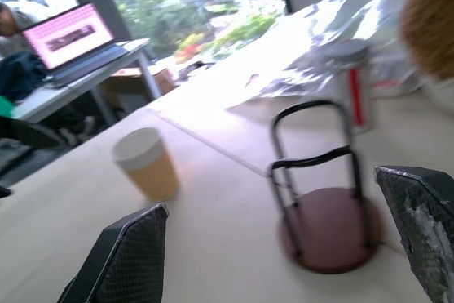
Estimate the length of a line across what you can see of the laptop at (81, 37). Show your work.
Physical span: about 33.0 cm
Edge pixels: (41, 59), (105, 25)
Apparent span = sqrt((105 - 41)^2 + (59 - 25)^2) = 72 px
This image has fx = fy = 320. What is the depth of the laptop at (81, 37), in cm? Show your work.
Distance from the camera = focal length * physical span / apparent span = 320 * 33.0 / 72 = 146.7 cm
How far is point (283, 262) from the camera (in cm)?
30.0
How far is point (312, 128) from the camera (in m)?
0.460
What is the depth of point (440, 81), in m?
0.309
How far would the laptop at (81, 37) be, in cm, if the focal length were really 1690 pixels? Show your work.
Distance from the camera = focal length * physical span / apparent span = 1690 * 33.0 / 72 = 774.6 cm
